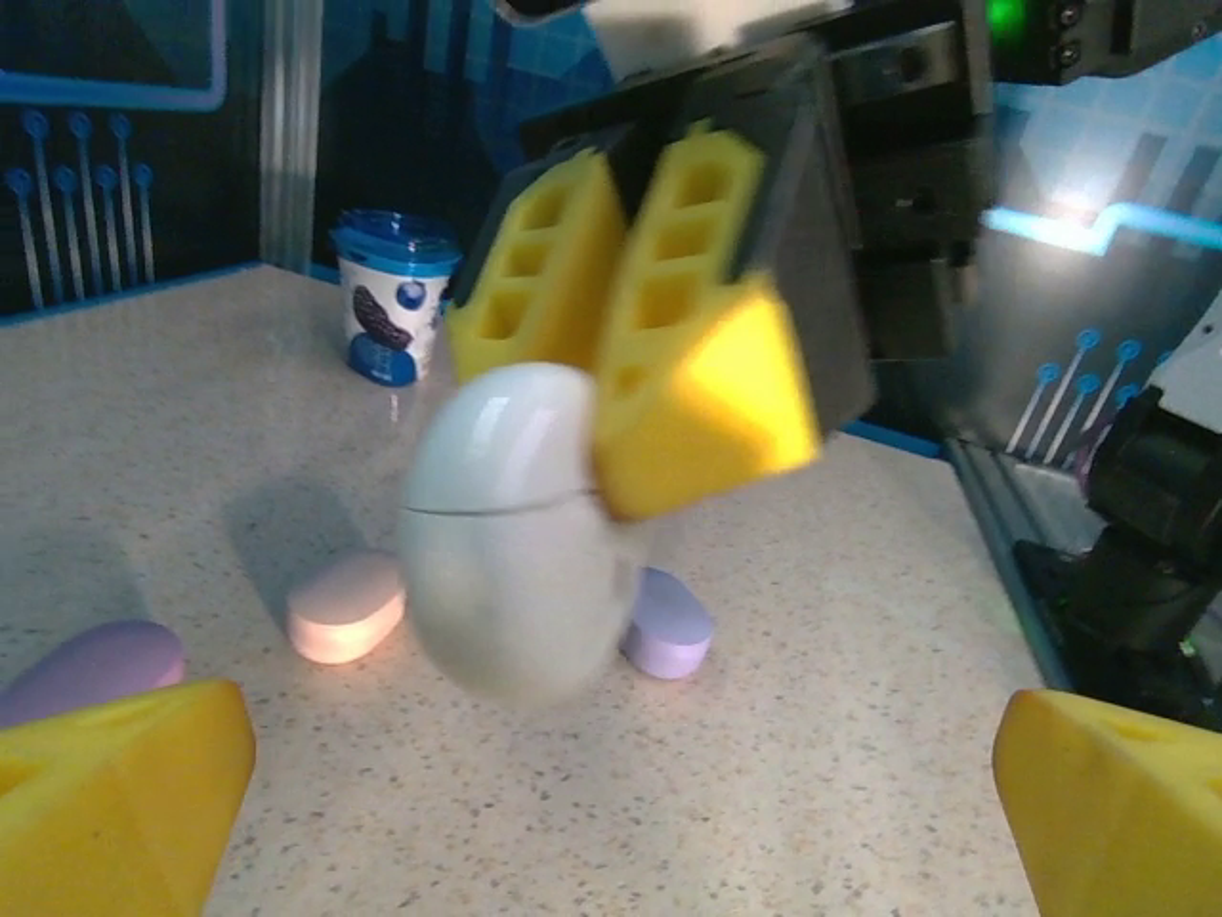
Prompt: the white oval case near (506, 535), width
I need it in inches. Round it.
Response: about 1 inch

Prompt: Give me the range from the camera to the white oval case near (506, 535). I need it in inches. Round it.
Response: about 4 inches

Prompt: What is the longest measurement of the white oval case near (506, 535) in inches? Round it.
Response: about 2 inches

